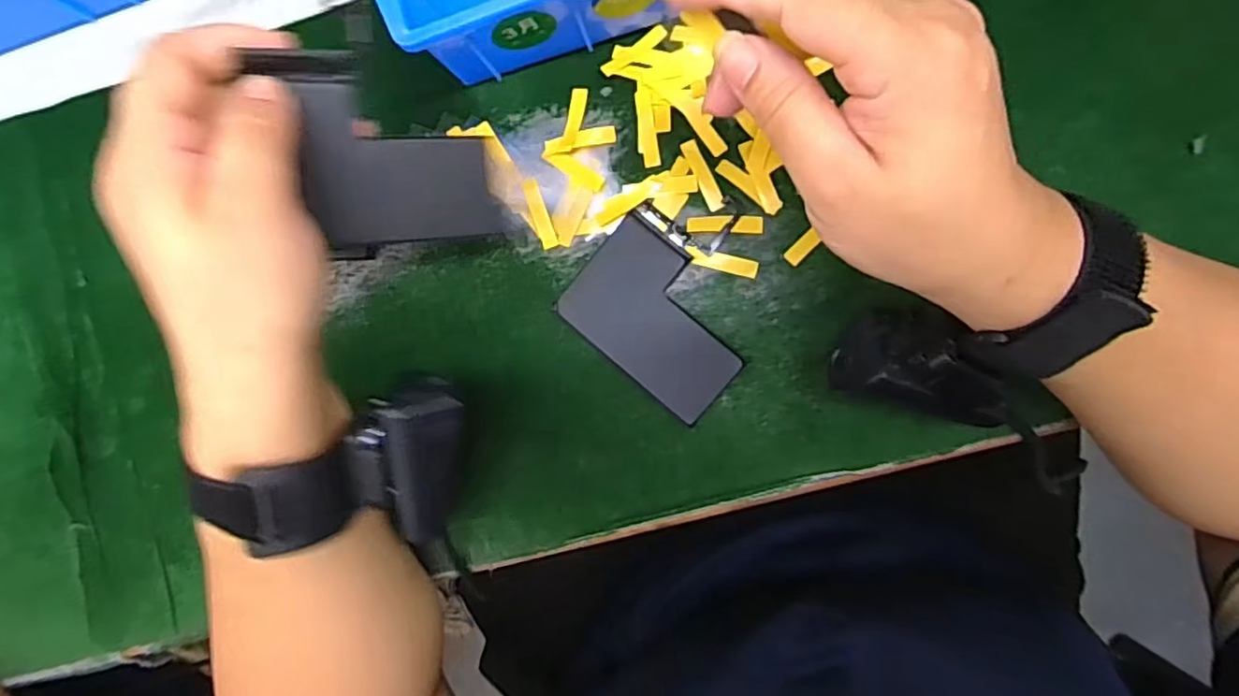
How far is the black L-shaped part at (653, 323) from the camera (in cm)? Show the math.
Endpoints: (590, 257), (733, 380)
Physical size ≈ 8.9 cm
Apparent size = sqrt((733 - 590)^2 + (380 - 257)^2) = 189 px
Focal length ≈ 630 px
Depth = focal length * physical size / apparent size = 630 * 8.9 / 189 = 29.7 cm
